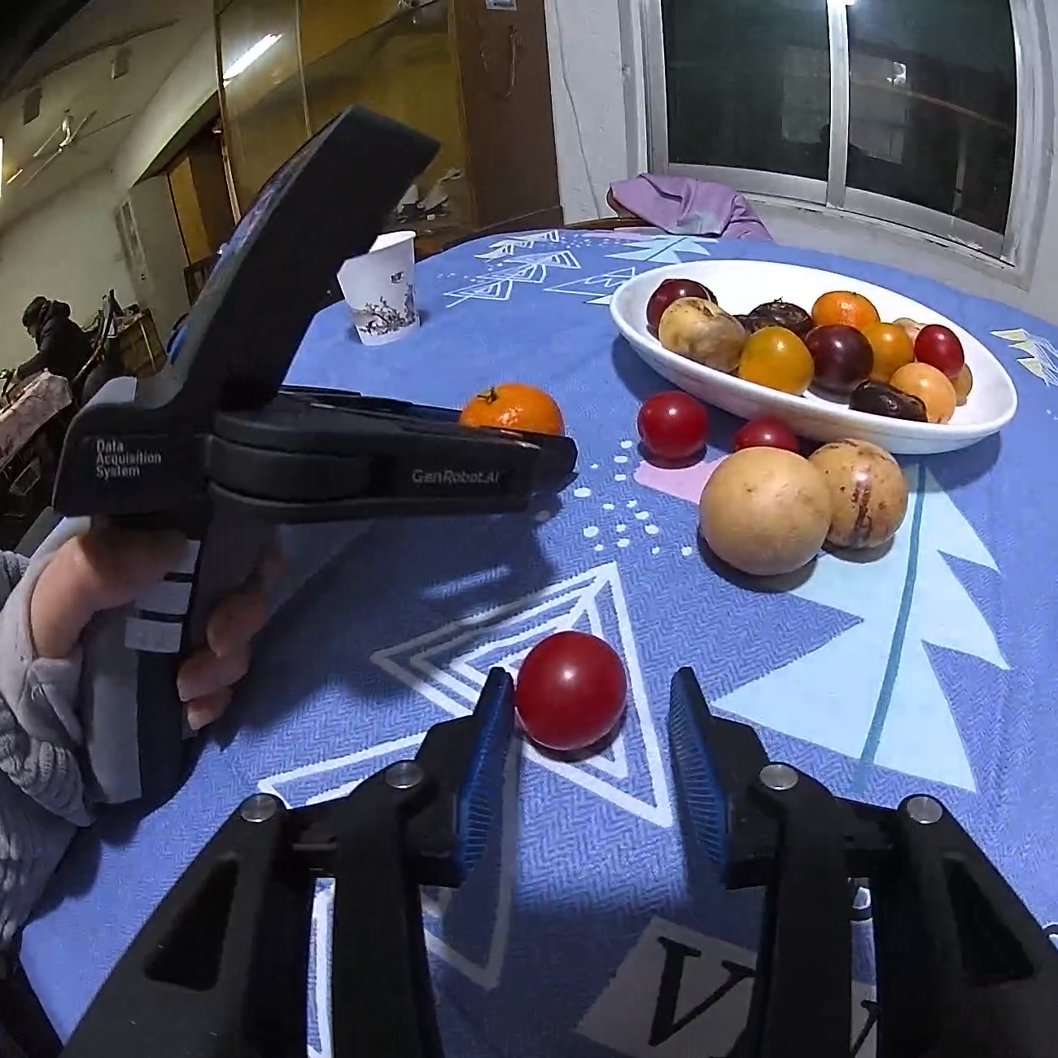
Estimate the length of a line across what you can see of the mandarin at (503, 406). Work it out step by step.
Physical span ≈ 3.8 cm
Opposite edges: (467, 403), (560, 411)
Span in pixels = √((560 − 467)² + (411 − 403)²) = 93 px
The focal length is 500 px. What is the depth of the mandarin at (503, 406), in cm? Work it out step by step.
Distance from the camera = focal length × physical span ÷ span in pixels = 500 × 3.8 ÷ 93 = 20.4 cm
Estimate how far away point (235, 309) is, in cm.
7.6
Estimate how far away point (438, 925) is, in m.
0.095
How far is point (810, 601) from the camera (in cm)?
16.2
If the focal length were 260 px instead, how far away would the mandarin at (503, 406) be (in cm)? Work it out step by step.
Distance from the camera = focal length × physical span ÷ span in pixels = 260 × 3.8 ÷ 93 = 10.6 cm
